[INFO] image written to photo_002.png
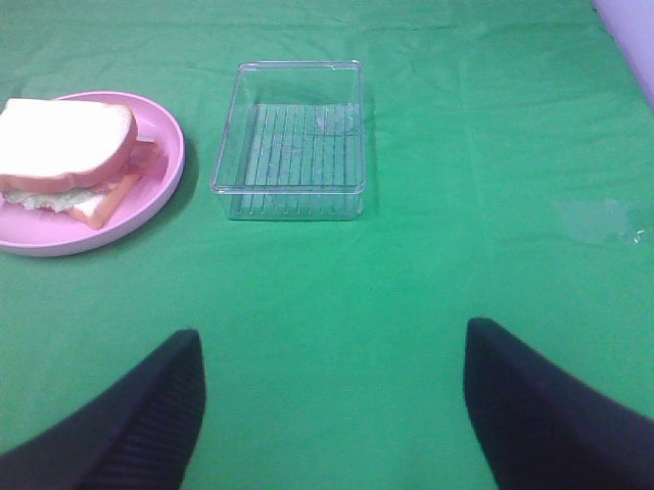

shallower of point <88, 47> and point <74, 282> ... point <74, 282>
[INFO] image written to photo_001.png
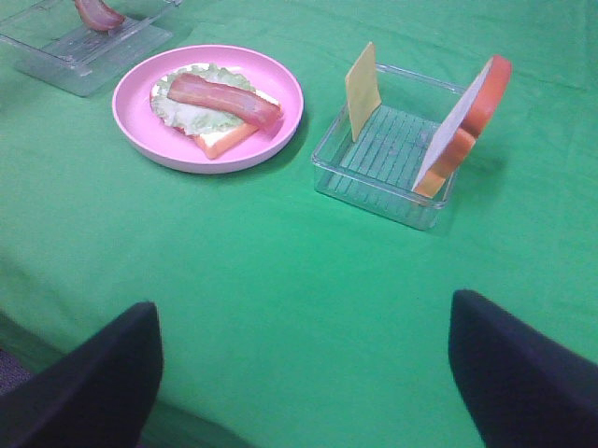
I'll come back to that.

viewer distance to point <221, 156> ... 49.2 cm
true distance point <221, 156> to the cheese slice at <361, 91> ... 16.9 cm
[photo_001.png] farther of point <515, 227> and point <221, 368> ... point <515, 227>
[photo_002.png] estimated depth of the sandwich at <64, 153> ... 44.7 cm
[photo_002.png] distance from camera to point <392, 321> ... 39.3 cm
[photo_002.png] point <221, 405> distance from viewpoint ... 35.4 cm
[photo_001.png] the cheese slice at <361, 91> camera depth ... 51.6 cm
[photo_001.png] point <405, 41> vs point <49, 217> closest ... point <49, 217>
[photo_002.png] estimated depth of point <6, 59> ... 64.1 cm
